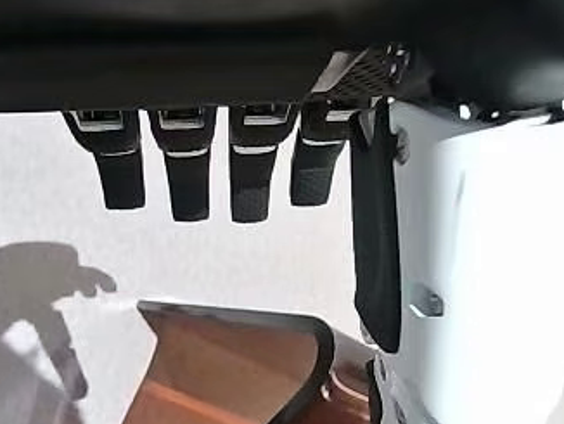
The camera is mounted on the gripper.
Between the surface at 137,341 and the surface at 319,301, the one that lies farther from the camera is the surface at 319,301.
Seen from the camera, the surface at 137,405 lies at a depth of 551 mm.
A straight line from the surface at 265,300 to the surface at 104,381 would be 216 mm long.
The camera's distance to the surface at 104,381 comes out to 539 mm.
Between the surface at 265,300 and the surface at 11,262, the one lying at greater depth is the surface at 265,300.
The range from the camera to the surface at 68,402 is 513 mm.
